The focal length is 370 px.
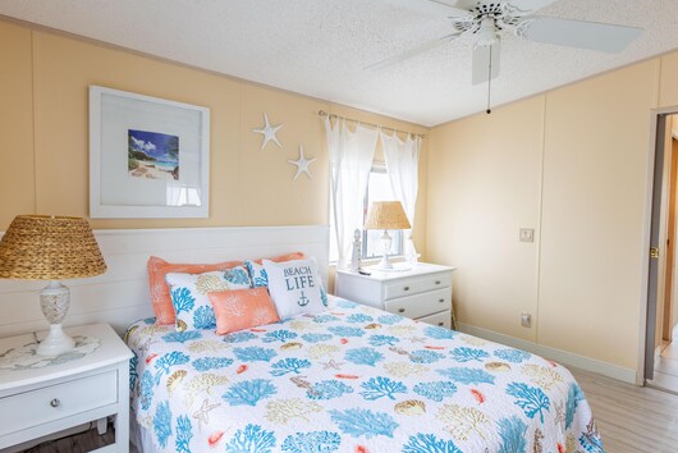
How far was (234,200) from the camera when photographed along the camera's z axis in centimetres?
282

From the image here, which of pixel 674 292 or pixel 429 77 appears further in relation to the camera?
pixel 674 292

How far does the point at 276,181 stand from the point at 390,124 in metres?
1.51

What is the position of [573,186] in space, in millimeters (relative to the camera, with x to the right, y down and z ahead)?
(1987, -344, 3231)

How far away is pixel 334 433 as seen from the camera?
118 cm

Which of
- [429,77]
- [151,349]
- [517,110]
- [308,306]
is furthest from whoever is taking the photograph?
[517,110]

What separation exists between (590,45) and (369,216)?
206 centimetres

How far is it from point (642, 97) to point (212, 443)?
358 cm

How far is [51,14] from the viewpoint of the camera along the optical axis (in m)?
1.89

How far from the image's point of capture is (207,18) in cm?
203

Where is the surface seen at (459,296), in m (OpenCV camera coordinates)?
(1.31, 0.75, 4.11)

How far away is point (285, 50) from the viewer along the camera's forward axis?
7.95 ft

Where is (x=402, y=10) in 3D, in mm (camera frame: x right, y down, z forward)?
(346, -1187, 2053)

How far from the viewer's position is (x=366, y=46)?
2419 mm

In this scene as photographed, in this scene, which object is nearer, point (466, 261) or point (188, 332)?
point (188, 332)

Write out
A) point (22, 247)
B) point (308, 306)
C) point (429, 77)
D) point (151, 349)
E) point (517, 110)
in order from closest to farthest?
point (22, 247) < point (151, 349) < point (308, 306) < point (429, 77) < point (517, 110)

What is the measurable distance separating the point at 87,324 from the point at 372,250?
2.54 meters

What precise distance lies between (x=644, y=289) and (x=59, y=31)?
4.29 meters

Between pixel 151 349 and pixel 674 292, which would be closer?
pixel 151 349

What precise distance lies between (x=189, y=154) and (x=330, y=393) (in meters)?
1.89

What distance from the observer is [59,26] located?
1996 mm

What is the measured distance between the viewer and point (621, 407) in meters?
2.64

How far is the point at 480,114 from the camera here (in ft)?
12.6
